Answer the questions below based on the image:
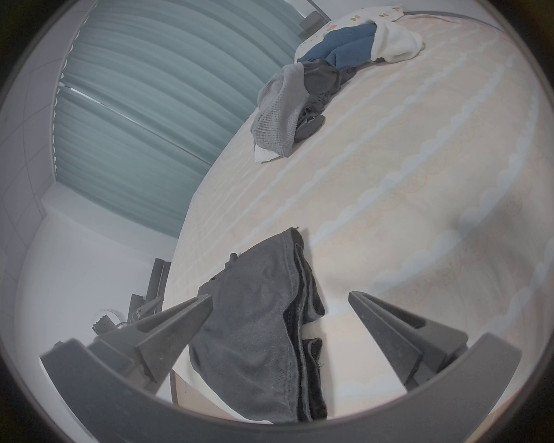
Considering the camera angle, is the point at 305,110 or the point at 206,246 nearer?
the point at 305,110

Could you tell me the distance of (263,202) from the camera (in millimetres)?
287

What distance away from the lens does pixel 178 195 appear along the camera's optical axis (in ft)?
5.757

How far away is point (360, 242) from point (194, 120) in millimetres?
1678

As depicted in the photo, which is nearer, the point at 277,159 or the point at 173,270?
the point at 277,159

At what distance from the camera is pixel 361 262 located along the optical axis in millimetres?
121

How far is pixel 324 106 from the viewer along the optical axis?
26.6cm

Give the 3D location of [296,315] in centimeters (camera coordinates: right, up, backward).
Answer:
(1.9, -9.1, -13.1)

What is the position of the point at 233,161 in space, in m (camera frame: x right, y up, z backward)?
(-0.197, 0.272, -0.634)

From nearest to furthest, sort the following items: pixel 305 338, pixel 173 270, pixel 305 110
pixel 305 338
pixel 305 110
pixel 173 270

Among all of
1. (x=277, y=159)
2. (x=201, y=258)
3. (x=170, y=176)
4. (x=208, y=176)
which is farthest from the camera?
(x=170, y=176)

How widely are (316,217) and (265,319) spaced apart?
137mm

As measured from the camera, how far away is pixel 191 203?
134.2 cm

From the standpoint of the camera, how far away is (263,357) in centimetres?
13.3

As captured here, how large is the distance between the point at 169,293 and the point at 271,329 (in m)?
0.884

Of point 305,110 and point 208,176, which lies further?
point 208,176

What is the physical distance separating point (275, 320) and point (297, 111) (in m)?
0.326

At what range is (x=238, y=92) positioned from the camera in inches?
41.61

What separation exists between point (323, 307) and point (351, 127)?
242 mm

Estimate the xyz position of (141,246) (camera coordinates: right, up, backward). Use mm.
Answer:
(-2158, -396, -1861)

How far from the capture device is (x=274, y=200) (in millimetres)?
262

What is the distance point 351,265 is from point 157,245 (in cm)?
284.5

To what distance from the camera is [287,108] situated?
0.755 ft
